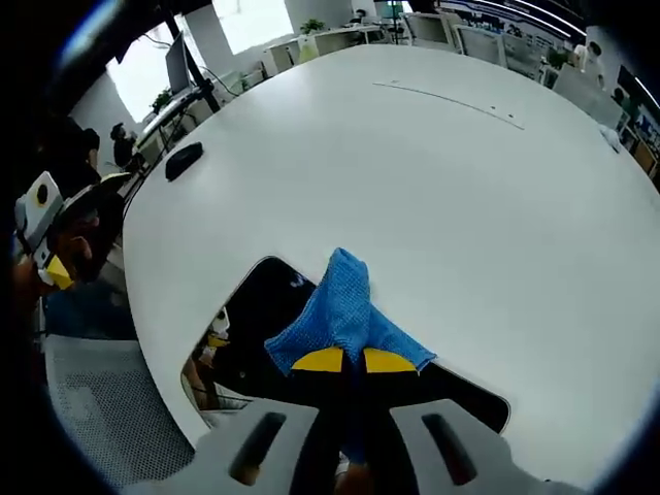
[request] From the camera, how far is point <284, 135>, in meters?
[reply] 0.287 meters.
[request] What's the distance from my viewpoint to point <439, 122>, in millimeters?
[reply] 242 millimeters.
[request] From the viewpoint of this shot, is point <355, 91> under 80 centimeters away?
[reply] Yep.
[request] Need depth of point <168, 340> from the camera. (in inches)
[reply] 6.3 inches.
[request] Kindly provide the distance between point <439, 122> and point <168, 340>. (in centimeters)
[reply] 43.0 centimeters.
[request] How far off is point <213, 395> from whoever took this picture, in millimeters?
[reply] 124 millimeters.
